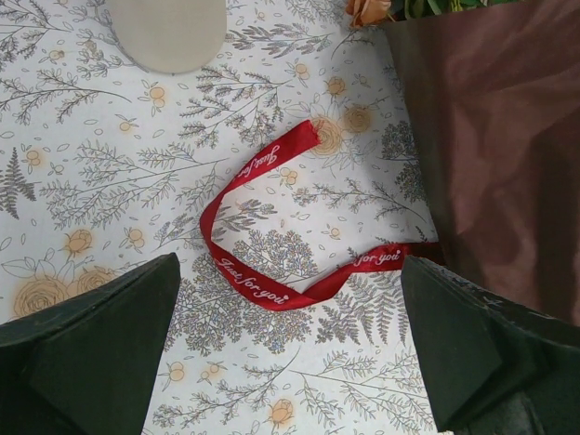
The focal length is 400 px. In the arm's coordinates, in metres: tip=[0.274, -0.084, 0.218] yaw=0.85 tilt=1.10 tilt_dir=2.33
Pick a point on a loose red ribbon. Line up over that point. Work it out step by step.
Loose red ribbon: at (262, 286)
Going straight down, the gripper lands at: (251, 287)
Offset right in the image ≈ 0.010 m
Offset up in the image ≈ 0.001 m
Image right, in the arm's axes = (cos(yaw), sin(yaw)) = (cos(0.85), sin(0.85)) = (0.660, 0.751)
Image up, in the arm's axes = (-sin(yaw), cos(yaw)) = (-0.751, 0.660)
Move = offset right × image right + offset up × image up = 0.010 × (0.660, 0.751) + 0.001 × (-0.751, 0.660) = (0.006, 0.008) m
Target = tip + move = (0.274, -0.084) + (0.006, 0.008) = (0.280, -0.076) m
Length of the move = √(0.006² + 0.008²) = 0.010 m
Already lined up (within 0.02 m)? 0.010 < 0.02, so yes
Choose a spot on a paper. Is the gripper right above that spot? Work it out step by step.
Paper: at (532, 156)
Going straight down, the gripper lands at: (251, 287)
Offset right in the image ≈ 0.194 m
Offset up in the image ≈ 0.092 m
Image right, in the arm's axes = (cos(yaw), sin(yaw)) = (cos(0.85), sin(0.85)) = (0.660, 0.751)
Image up, in the arm's axes = (-sin(yaw), cos(yaw)) = (-0.751, 0.660)
Move = offset right × image right + offset up × image up = 0.194 × (0.660, 0.751) + 0.092 × (-0.751, 0.660) = (0.059, 0.206) m
Target = tip + move = (0.274, -0.084) + (0.059, 0.206) = (0.333, 0.122) m
Length of the move = √(0.059² + 0.206²) = 0.214 m
Lined up (within 0.02 m)? 0.214 ≥ 0.02, so no
